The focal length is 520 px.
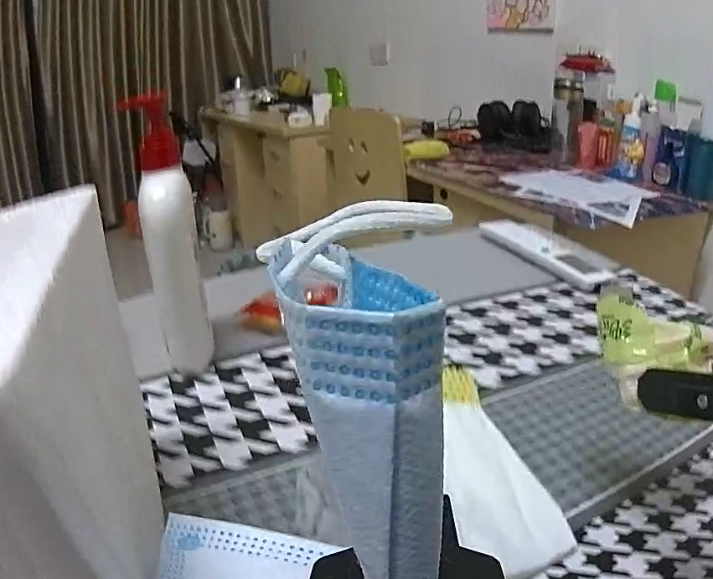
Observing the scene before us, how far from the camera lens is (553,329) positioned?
416 mm

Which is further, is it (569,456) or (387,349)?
(569,456)

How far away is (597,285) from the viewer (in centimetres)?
50.0

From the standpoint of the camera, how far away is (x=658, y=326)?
0.202 m

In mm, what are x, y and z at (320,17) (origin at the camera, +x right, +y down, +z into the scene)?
(-234, -1578, 2674)

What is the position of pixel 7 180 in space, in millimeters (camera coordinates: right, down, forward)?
(-2443, -871, 2978)

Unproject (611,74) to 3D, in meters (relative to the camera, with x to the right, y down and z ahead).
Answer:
(0.648, -0.600, 1.171)

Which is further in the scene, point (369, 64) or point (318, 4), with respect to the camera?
point (318, 4)

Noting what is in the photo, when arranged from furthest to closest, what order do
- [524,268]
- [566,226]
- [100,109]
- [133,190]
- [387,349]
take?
[133,190] → [100,109] → [566,226] → [524,268] → [387,349]

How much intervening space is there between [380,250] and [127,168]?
336.9cm

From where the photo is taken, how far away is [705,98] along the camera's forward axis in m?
0.948

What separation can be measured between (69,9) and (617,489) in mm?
3921

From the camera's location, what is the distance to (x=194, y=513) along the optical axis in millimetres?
247

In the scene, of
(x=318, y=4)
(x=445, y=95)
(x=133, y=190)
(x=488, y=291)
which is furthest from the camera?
(x=133, y=190)

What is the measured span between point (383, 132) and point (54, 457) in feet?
3.669

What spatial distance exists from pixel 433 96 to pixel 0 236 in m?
1.919

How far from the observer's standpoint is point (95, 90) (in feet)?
10.049

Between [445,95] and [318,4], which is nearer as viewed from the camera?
[445,95]

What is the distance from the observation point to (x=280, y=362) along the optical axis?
380 millimetres

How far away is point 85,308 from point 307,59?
3147 mm

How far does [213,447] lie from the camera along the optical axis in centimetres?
29.5

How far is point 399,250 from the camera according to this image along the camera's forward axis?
587mm

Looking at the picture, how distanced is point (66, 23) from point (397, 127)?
10.242 ft
